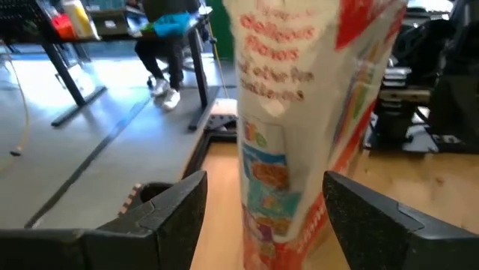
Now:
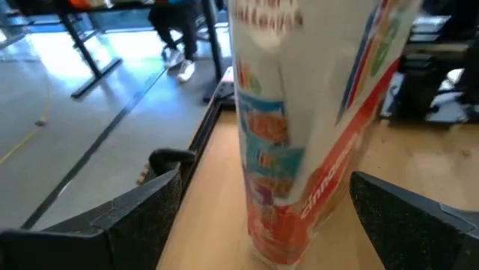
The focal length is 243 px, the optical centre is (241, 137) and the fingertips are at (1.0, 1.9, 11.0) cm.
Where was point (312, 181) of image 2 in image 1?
[307, 218]
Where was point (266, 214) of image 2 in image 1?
[265, 250]
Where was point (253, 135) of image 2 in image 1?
[256, 180]
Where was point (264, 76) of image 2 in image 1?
[269, 134]
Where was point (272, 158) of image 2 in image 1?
[273, 200]
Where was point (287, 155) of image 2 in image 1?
[287, 198]
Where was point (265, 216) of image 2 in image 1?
[263, 252]
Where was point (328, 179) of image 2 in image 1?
[320, 213]
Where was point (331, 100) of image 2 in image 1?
[324, 145]
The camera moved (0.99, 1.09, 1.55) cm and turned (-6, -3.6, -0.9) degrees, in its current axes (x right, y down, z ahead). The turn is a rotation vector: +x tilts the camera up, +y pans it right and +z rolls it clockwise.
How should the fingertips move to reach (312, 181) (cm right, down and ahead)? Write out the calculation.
In image 1: (307, 218)
Lens distortion: small
Without the rotation = (307, 218) rotated by (6, 3.6, 0.9) degrees = (320, 193)
Parallax in y = 193 - 181 = 12 px
Pixels from centre = 193 - 137 = 56 px
Depth = (focal length * move down - pixels from centre * move ahead) / parallax = (243 * 1.09 - 56 * 1.55) / 12 = (264.87 - 86.8) / 12 = 178.07 / 12 = 14.8 cm
Right of the camera = (x - centre x) * depth / focal length = (312 - 241) * 14.8 / 243 = 4.3 cm
Down from the camera = (y - centre y) * depth / focal length = (181 - 137) * 14.8 / 243 = 2.7 cm
From the fingertips = (right, down, depth) - fingertips = (4.3, 2.7, 14.8) - (1.0, 1.9, 11.0) = (3.3, 0.8, 3.8) cm
Is that point where the fingertips would close? no
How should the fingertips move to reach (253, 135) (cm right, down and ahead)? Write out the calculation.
In image 1: (256, 180)
Lens distortion: small
Without the rotation = (256, 180) rotated by (6, 3.6, 0.9) degrees = (271, 155)
Parallax in y = 155 - 135 = 20 px
Pixels from centre = 155 - 137 = 18 px
Depth = (focal length * move down - pixels from centre * move ahead) / parallax = (243 * 1.09 - 18 * 1.55) / 20 = (264.87 - 27.9) / 20 = 236.97 / 20 = 11.8 cm
Right of the camera = (x - centre x) * depth / focal length = (253 - 241) * 11.8 / 243 = 0.6 cm
Down from the camera = (y - centre y) * depth / focal length = (135 - 137) * 11.8 / 243 = -0.1 cm
From the fingertips = (right, down, depth) - fingertips = (0.6, -0.1, 11.8) - (1.0, 1.9, 11.0) = (-0.4, -2.0, 0.8) cm
Is that point where the fingertips would close? maybe
